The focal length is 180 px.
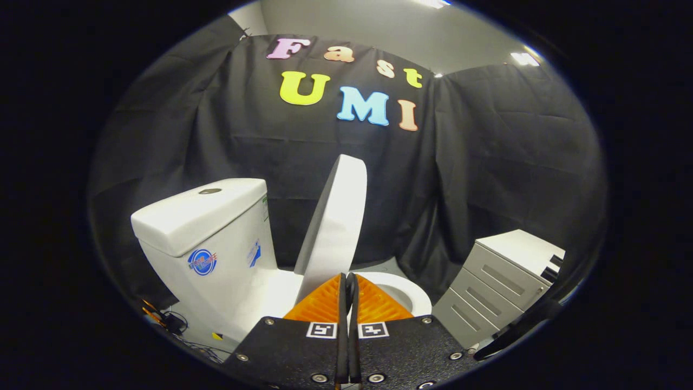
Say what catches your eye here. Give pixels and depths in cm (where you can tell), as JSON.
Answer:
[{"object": "toilet lid", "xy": [337, 222]}, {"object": "tank", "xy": [203, 227], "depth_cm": 14.6}]

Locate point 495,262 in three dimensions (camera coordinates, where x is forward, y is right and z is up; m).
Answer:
(0.355, 0.418, -0.202)

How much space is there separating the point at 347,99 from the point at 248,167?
2.596 feet

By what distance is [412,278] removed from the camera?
41.74 inches

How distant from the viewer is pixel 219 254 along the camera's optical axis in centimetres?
17.5

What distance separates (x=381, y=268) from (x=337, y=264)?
1.139 meters

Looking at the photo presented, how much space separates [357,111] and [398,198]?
0.738 meters

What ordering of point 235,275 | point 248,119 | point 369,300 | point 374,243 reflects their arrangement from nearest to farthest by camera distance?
point 369,300, point 235,275, point 248,119, point 374,243

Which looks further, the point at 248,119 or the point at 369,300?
the point at 248,119

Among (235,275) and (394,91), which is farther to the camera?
(394,91)

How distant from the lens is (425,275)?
3.355 ft

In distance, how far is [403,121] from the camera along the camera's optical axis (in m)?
1.149

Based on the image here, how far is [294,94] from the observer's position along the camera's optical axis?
2.840 feet

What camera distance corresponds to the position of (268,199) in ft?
3.068

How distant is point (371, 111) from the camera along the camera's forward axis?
1.046m

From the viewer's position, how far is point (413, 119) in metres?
1.180

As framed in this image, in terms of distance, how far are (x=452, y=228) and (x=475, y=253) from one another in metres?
0.618

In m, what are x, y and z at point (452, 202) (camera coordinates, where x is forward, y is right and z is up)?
(1.031, 0.662, 0.000)
